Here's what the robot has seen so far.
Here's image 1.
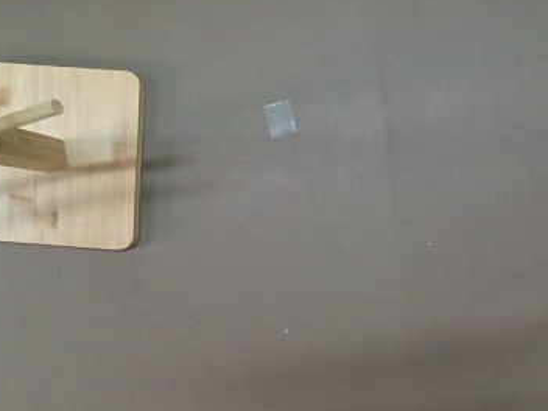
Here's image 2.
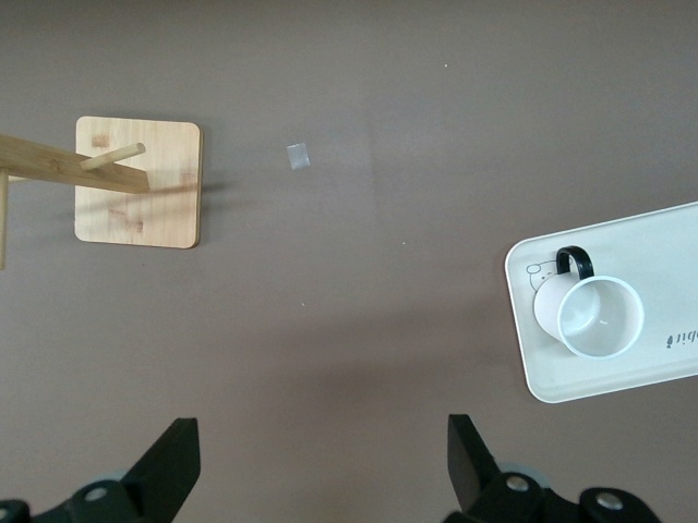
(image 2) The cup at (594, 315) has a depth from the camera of 540 millimetres.
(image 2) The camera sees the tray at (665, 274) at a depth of 534 millimetres.
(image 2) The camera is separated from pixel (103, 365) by 571 millimetres.
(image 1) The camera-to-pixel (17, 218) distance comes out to 585 millimetres.
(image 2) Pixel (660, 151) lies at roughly 524 millimetres from the camera.
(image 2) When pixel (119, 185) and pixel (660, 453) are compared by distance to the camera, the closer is pixel (119, 185).
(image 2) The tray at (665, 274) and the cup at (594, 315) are 103 millimetres apart.
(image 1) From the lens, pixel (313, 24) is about 556 millimetres away.
